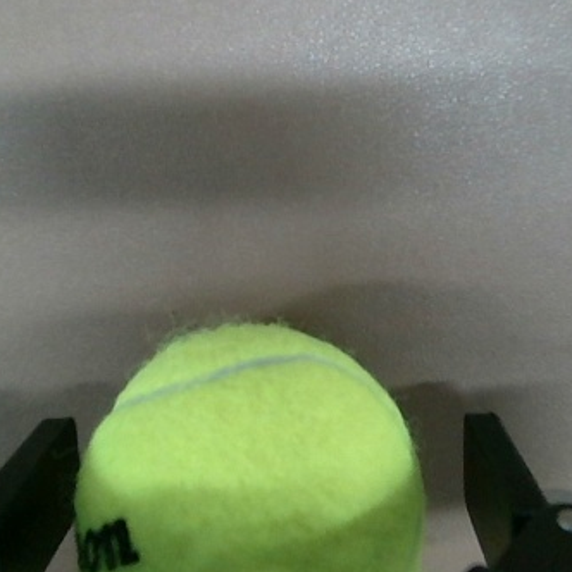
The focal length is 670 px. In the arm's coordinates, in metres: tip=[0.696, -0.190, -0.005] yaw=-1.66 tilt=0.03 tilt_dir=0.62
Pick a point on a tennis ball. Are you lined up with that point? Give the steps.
Tennis ball: at (248, 471)
Going straight down, the gripper lands at: (271, 431)
Error right in the image ≈ 0.000 m
Error up in the image ≈ 0.018 m, ignoring height (the point only appears below the landing spot because of the viewpoint)
Image right, in the arm's axes = (cos(yaw), sin(yaw)) = (cos(-1.66), sin(-1.66)) = (-0.089, -0.996)
Image up, in the arm's axes = (-sin(yaw), cos(yaw)) = (0.996, -0.089)
Move = error right × image right + error up × image up = 0.000 × (-0.089, -0.996) + 0.018 × (0.996, -0.089) = (0.018, -0.002) m
Target = tip + move = (0.696, -0.190) + (0.018, -0.002) = (0.714, -0.192) m
Length of the move = √(0.018² + (-0.002)²) = 0.018 m
Lined up (within 0.02 m)? 0.018 < 0.02, so yes
